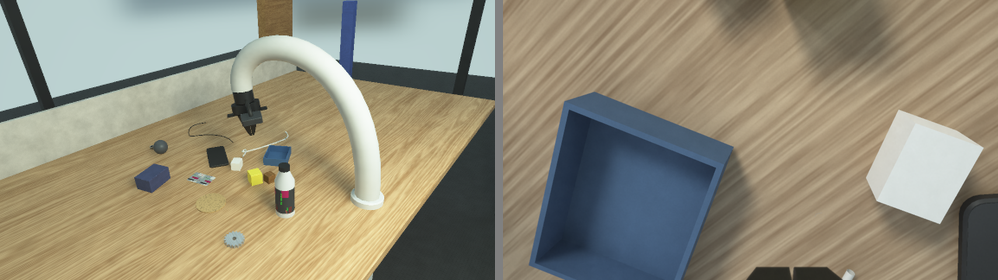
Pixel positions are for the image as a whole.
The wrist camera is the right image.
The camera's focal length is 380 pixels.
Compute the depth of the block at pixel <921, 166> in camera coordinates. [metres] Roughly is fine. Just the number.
0.17
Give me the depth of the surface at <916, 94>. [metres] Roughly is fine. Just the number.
0.19
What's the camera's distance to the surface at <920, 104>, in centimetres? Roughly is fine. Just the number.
19
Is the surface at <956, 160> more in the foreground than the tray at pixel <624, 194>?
yes
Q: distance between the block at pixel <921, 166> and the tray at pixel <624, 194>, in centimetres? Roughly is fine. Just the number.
16
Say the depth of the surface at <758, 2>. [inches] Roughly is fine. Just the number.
7
